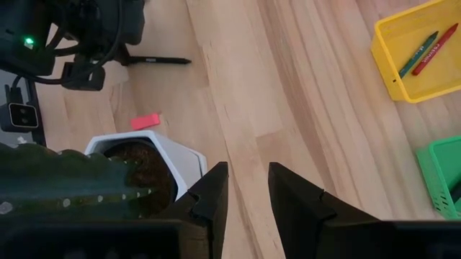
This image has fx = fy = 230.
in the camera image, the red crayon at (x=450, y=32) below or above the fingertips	above
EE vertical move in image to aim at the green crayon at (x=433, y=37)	up
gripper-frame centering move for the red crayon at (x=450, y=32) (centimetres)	right by 29.9 and up by 7.2
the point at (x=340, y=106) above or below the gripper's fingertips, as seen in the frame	above
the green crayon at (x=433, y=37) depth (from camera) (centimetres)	32.7
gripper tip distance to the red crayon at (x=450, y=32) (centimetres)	40.1
